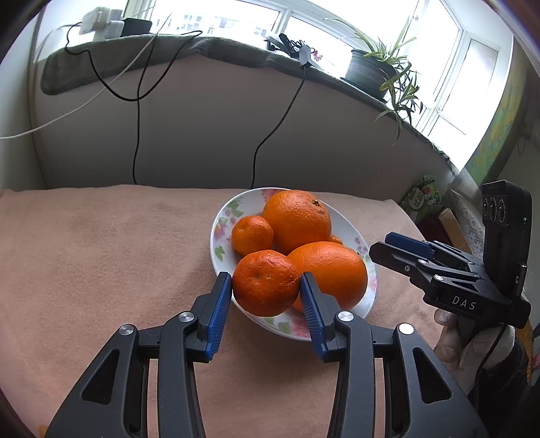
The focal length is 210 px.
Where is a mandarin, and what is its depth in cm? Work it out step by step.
Pixel: (265, 282)
Opposite edges: (232, 280), (299, 285)
Size in the image = sqrt((299 - 232)^2 + (285 - 280)^2) = 67 px
True size: about 3.8 cm
Distance from the camera = focal length * true size / size in the image = 210 * 3.8 / 67 = 11.9 cm
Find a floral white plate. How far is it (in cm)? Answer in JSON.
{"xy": [217, 249], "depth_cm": 17.0}
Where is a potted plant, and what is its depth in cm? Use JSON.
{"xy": [374, 72], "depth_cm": 36.4}
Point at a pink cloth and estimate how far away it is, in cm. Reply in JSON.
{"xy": [101, 256], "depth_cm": 15.1}
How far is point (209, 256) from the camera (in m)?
0.20
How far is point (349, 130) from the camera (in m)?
0.43
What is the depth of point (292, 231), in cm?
18.9
